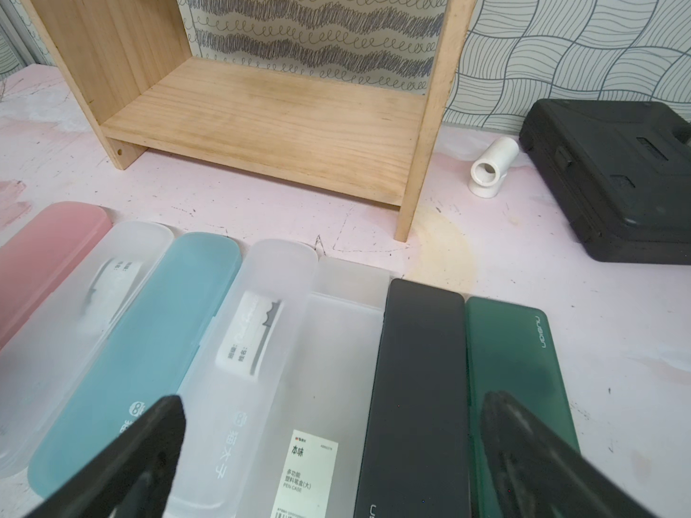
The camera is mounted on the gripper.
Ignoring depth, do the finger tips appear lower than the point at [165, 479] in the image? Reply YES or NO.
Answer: NO.
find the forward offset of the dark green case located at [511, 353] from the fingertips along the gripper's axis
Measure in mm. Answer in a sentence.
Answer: The forward offset of the dark green case located at [511, 353] from the gripper's fingertips along the gripper's axis is 128 millimeters.
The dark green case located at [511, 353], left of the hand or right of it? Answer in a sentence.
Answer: To line up with the dark green case located at [511, 353], the gripper must shift right.
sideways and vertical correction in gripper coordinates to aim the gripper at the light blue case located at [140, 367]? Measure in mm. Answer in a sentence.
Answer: To line the gripper up with the light blue case located at [140, 367] in its own frame, it should move 155 millimeters left and 121 millimeters down.
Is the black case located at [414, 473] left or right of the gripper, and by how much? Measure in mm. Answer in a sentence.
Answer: For the fingers to line up with the black case located at [414, 473], the hand should shift 54 millimeters right.
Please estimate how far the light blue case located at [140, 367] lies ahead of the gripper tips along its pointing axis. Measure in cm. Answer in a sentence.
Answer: For the fingertips to be even with the light blue case located at [140, 367], the arm must advance 12.0 centimeters.
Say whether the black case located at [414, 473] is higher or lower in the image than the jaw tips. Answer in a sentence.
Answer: In the image, the black case located at [414, 473] appears lower than the jaw tips.
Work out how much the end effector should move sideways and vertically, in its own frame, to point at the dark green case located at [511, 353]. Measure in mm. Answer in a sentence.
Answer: To line the gripper up with the dark green case located at [511, 353] in its own frame, it should move 147 millimeters right and 113 millimeters down.
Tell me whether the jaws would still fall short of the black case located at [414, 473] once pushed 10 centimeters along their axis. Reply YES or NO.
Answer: NO.
